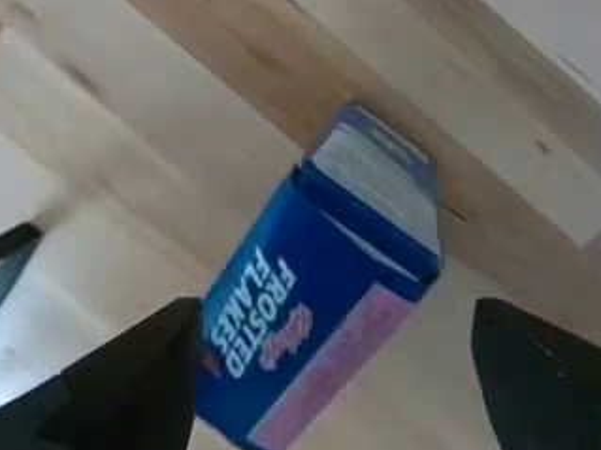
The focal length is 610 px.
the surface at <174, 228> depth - 280 millimeters
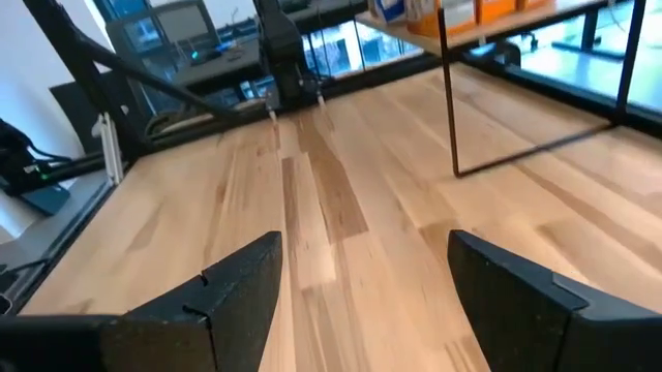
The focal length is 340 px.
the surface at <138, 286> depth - 364 millimeters
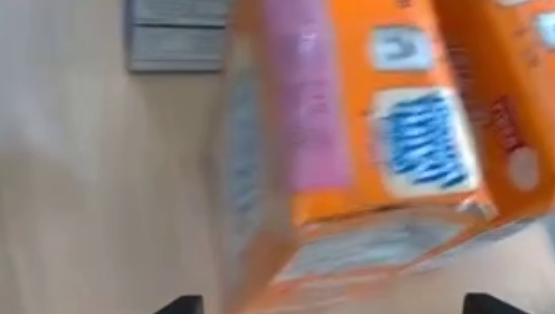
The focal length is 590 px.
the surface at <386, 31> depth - 124 millimeters
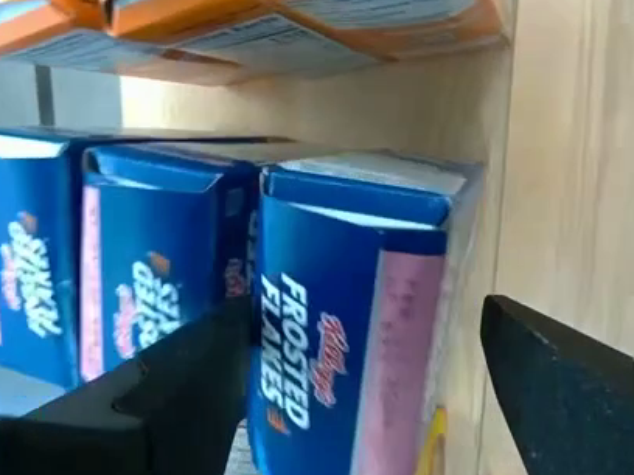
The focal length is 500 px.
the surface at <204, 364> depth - 76 millimeters
